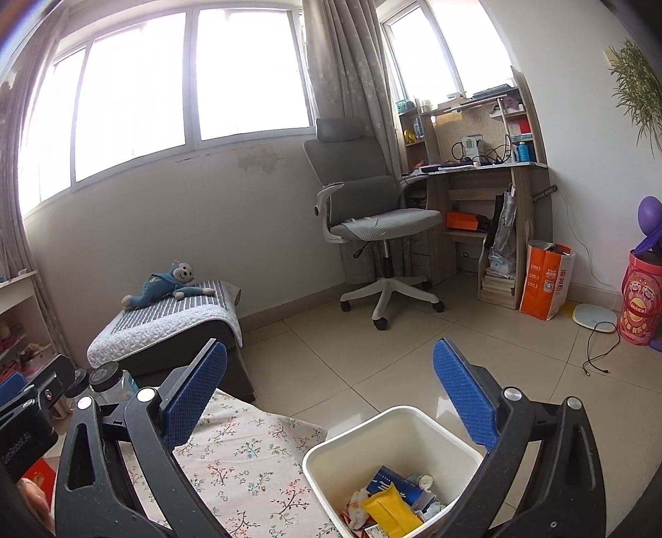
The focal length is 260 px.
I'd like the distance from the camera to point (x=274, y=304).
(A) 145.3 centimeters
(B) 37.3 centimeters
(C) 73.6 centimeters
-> (A) 145.3 centimeters
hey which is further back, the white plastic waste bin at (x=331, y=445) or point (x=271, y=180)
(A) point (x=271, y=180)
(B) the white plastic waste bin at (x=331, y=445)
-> (A) point (x=271, y=180)
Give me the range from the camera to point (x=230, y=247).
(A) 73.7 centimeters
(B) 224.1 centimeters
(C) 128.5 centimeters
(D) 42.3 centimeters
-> (C) 128.5 centimeters
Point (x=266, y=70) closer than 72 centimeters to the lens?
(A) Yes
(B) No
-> (B) No
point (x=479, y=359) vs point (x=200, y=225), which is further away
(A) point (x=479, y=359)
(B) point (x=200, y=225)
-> (B) point (x=200, y=225)
